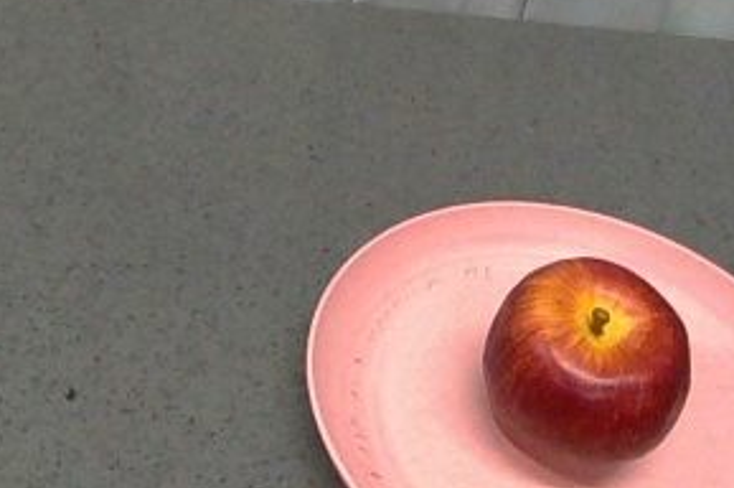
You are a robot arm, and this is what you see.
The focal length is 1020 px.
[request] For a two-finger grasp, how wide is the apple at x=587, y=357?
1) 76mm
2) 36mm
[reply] 1
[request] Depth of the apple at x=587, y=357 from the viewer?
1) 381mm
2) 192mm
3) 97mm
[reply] 1
